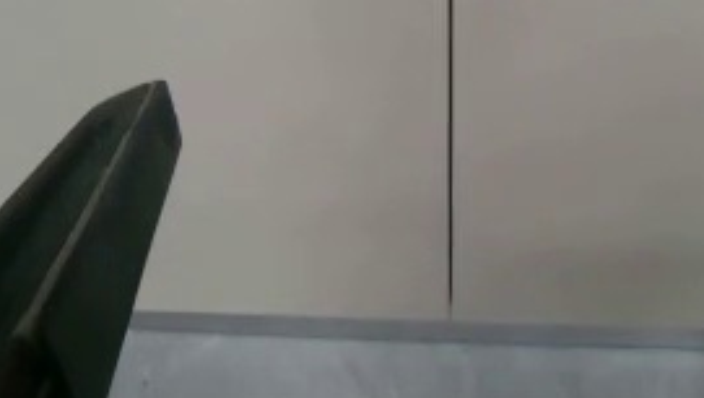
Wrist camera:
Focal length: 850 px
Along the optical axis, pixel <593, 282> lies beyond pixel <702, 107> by 14.1 cm.
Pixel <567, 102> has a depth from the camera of 54.2 cm.
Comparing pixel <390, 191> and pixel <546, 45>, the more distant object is pixel <390, 191>.
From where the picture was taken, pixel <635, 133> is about 55.6 cm away.
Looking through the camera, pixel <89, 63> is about 55.4 cm away.
